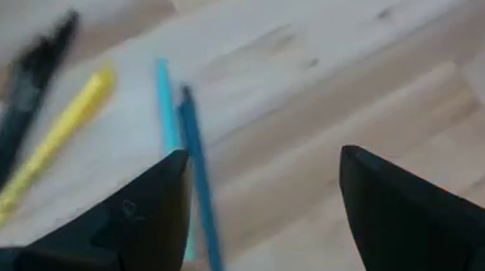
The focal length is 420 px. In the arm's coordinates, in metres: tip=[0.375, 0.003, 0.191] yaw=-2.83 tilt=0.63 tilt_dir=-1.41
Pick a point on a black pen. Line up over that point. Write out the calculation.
Black pen: pixel (13, 115)
Spot straight below the gripper: (209, 194)
Gap right in the picture ~ -0.139 m
Gap up in the picture ~ 0.053 m
Picture right, in the arm's axes = (cos(yaw), sin(yaw)) = (cos(-2.83), sin(-2.83)) = (-0.952, -0.307)
Picture up, in the arm's axes = (-sin(yaw), cos(yaw)) = (0.307, -0.952)
Move = gap right * picture right + gap up * picture up = -0.139 * (-0.952, -0.307) + 0.053 * (0.307, -0.952) = (0.149, -0.008) m
Goal = tip + move = (0.375, 0.003) + (0.149, -0.008) = (0.524, -0.005) m
Length of the move = sqrt(0.149**2 + (-0.008)**2) = 0.149 m
Already lined up (within 0.02 m)? 0.149 >= 0.02, so no
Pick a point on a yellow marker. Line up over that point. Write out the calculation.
Yellow marker: pixel (51, 143)
Spot straight below the gripper: (209, 194)
Gap right in the picture ~ -0.111 m
Gap up in the picture ~ 0.034 m
Picture right, in the arm's axes = (cos(yaw), sin(yaw)) = (cos(-2.83), sin(-2.83)) = (-0.952, -0.307)
Picture up, in the arm's axes = (-sin(yaw), cos(yaw)) = (0.307, -0.952)
Move = gap right * picture right + gap up * picture up = -0.111 * (-0.952, -0.307) + 0.034 * (0.307, -0.952) = (0.116, 0.002) m
Goal = tip + move = (0.375, 0.003) + (0.116, 0.002) = (0.491, 0.005) m
Length of the move = sqrt(0.116**2 + 0.002**2) = 0.116 m
Already lined up (within 0.02 m)? 0.116 >= 0.02, so no
